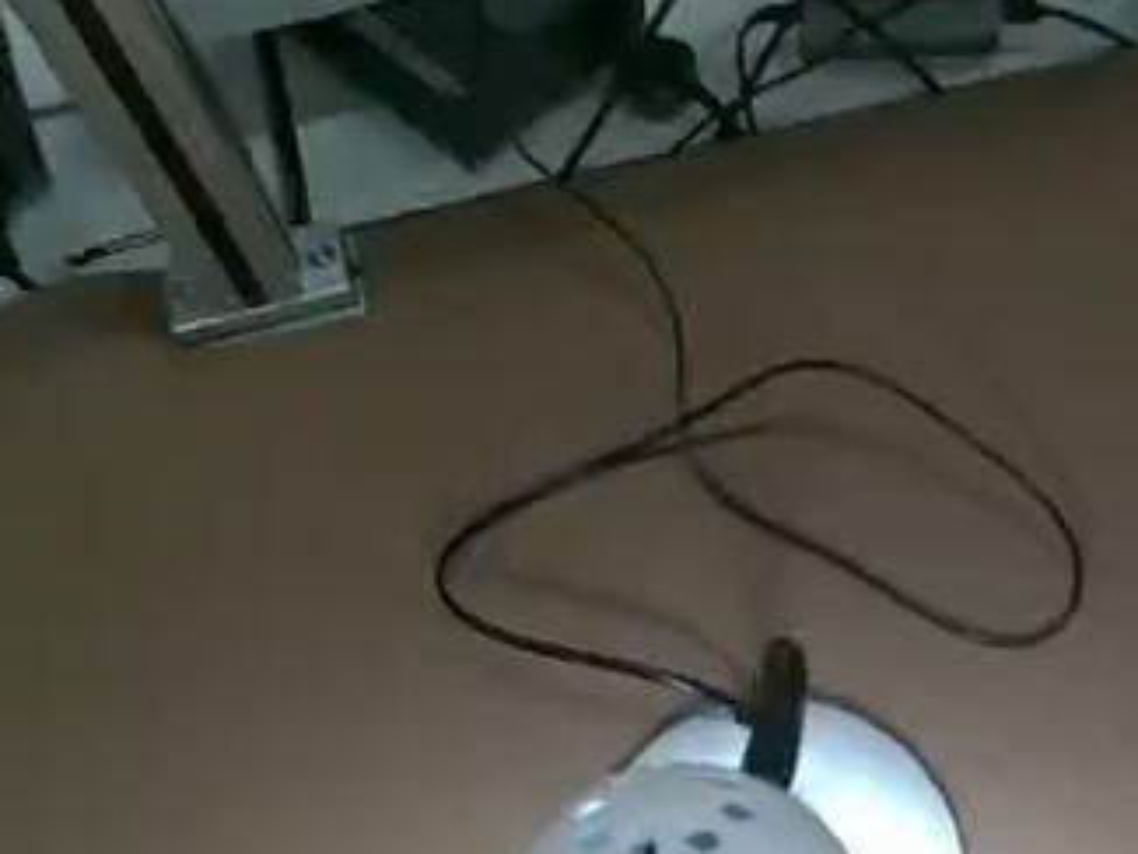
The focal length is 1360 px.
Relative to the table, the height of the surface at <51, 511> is 0 inches.
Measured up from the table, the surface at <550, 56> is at 1 inch.
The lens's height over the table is 20 inches.
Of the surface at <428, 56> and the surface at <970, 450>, the surface at <970, 450> is lower.
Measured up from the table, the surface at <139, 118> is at 5 inches.
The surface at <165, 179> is 4 inches above the table.
